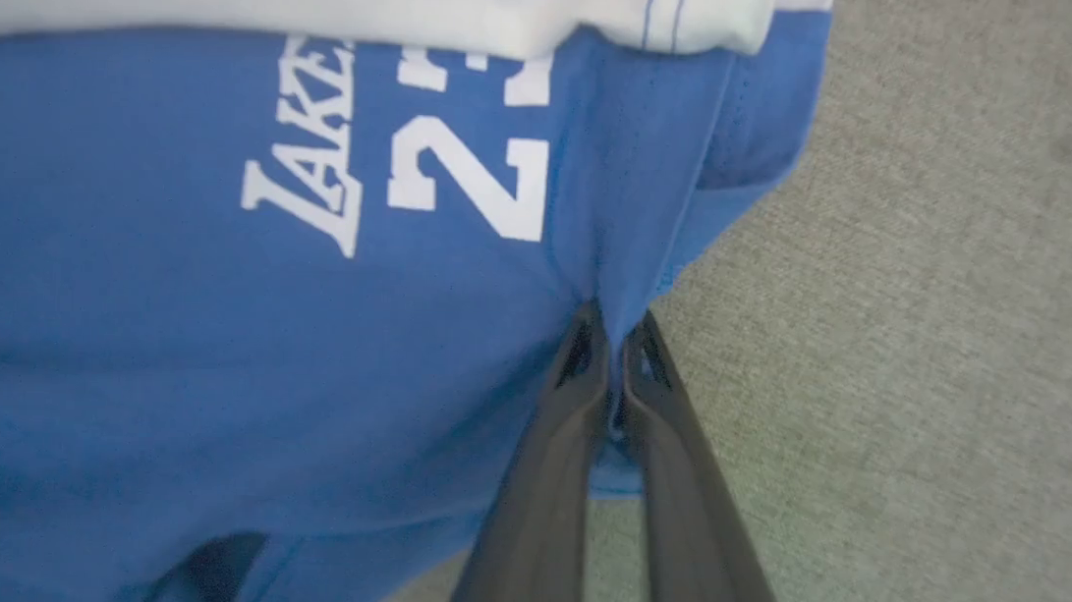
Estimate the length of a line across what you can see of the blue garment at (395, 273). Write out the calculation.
Actual size ≈ 10.7 cm
Endpoints: (390, 46), (404, 582)
Apparent size = sqrt((404 - 390)^2 + (582 - 46)^2) = 536 px
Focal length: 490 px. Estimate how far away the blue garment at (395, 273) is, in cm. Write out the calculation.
Depth = focal length * actual size / apparent size = 490 * 10.7 / 536 = 9.8 cm
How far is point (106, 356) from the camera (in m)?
0.092
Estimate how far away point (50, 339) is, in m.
0.091
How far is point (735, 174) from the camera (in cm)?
9.6
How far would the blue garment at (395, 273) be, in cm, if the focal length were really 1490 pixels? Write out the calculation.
Depth = focal length * actual size / apparent size = 1490 * 10.7 / 536 = 29.7 cm
